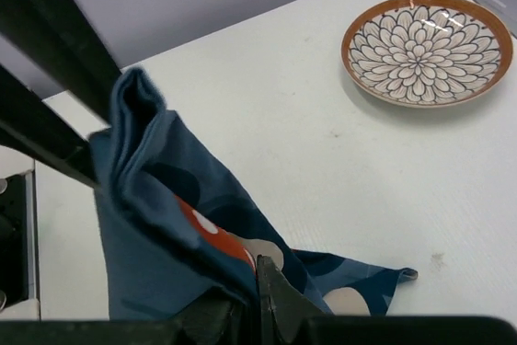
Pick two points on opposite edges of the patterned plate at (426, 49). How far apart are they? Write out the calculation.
Actual size ~ 20.5 cm
Edge pixels: (341, 51), (512, 51)
Size in pixels = 512 - 341 = 171 px
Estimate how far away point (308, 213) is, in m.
0.42
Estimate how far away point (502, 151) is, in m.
0.41
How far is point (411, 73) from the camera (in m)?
0.48
